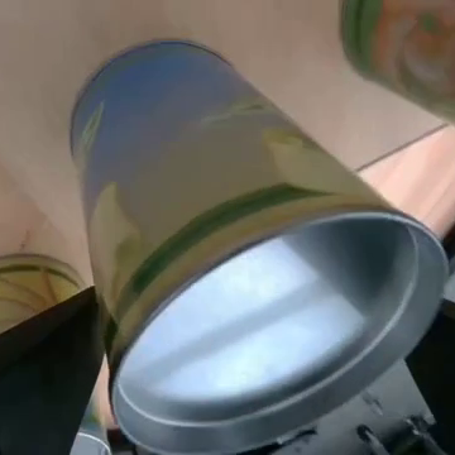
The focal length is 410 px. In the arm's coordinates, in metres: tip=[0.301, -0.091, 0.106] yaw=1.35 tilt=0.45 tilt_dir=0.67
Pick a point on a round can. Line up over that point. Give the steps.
Round can: at (20, 283)
Going straight down, the gripper lands at: (258, 298)
Error right in the picture ≈ -0.077 m
Error up in the picture ≈ -0.056 m (measured parallel to the ground, though from here the point appears above the landing spot)
Picture right, in the arm's axes = (cos(yaw), sin(yaw)) = (cos(1.35), sin(1.35)) = (0.219, 0.976)
Picture up, in the arm's axes = (-sin(yaw), cos(yaw)) = (-0.976, 0.219)
Move = error right × picture right + error up × picture up = -0.077 × (0.219, 0.976) + (-0.056) × (-0.976, 0.219) = (0.038, -0.087) m
New position = tip + move = (0.301, -0.091) + (0.038, -0.087) = (0.339, -0.178) m
Length of the move = √(0.038² + (-0.087)²) = 0.095 m
Already lined up (within 0.02 m)? 0.095 ≥ 0.02, so no
